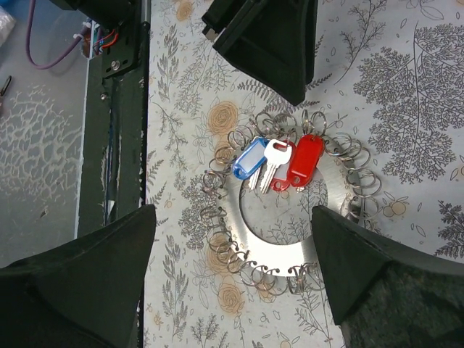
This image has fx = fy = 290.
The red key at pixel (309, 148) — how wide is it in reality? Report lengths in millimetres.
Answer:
about 22 millimetres
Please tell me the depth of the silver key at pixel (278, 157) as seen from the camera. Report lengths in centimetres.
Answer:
about 26.8 centimetres
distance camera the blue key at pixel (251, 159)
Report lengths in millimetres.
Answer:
about 279 millimetres
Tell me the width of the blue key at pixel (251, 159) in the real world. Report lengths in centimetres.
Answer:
about 2.1 centimetres
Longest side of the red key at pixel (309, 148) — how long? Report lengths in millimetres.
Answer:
about 49 millimetres
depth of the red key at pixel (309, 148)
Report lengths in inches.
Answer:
about 10.0 inches
